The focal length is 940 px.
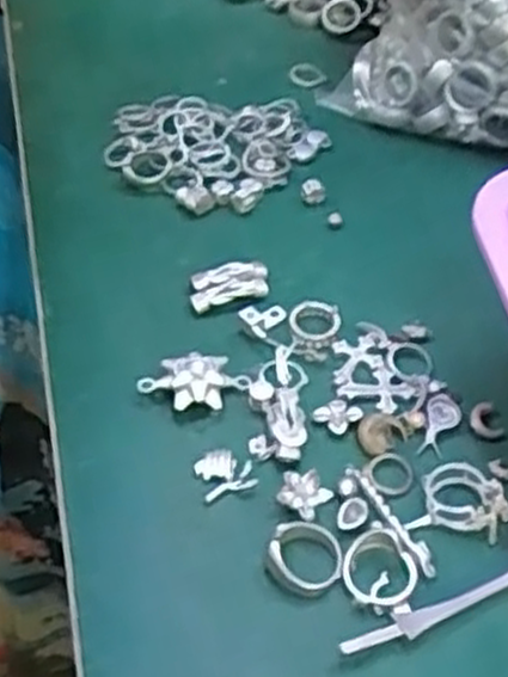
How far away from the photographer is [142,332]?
0.423 metres

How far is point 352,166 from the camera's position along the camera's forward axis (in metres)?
0.519

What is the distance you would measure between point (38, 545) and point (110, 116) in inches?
19.17

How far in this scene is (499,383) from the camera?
0.404 meters

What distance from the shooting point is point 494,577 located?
34.2cm

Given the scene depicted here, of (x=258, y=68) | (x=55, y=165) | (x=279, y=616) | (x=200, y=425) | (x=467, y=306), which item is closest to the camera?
(x=279, y=616)

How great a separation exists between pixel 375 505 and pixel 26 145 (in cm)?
29.5

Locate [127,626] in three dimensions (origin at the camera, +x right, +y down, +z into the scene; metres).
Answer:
(-0.043, 0.098, 0.336)

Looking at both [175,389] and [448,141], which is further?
[448,141]

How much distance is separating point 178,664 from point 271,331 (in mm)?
152

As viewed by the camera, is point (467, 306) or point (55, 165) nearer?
point (467, 306)

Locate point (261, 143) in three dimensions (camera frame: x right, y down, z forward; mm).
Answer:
(4, -107, 514)

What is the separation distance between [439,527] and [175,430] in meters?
0.111

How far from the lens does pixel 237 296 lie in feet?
1.433

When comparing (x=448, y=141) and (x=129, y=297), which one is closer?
(x=129, y=297)

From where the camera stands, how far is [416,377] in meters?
0.404

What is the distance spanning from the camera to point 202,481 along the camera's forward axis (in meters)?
0.371

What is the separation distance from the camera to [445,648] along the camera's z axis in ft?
1.058

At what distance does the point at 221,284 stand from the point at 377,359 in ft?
0.267

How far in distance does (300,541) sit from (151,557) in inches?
2.14

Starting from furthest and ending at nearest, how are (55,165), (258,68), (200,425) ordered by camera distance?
1. (258,68)
2. (55,165)
3. (200,425)

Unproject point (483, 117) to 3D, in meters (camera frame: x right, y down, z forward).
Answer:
(0.127, -0.122, 0.507)

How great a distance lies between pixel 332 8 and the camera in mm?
618
